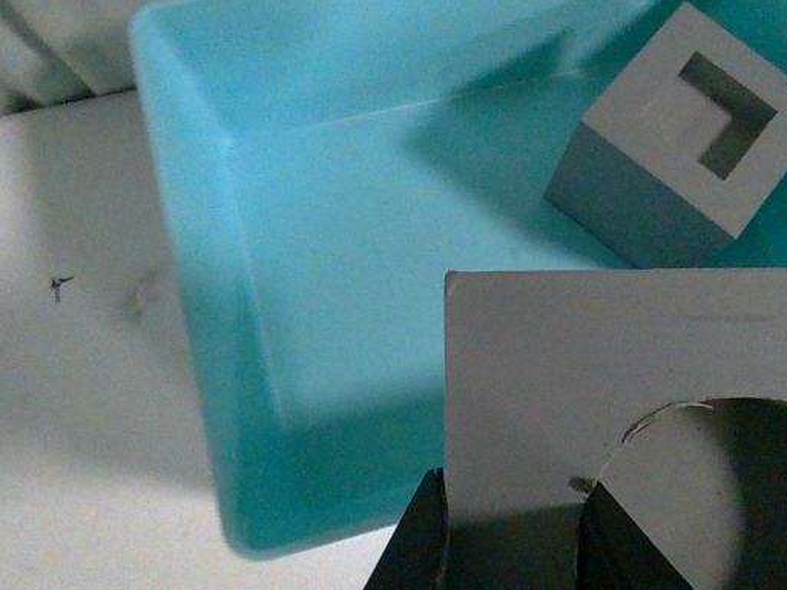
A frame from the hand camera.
Side to side, the width of the gray cube at [681, 149] is about 8.7 cm.
The estimated depth of the gray cube at [681, 149] from the camera is 28.7 cm.
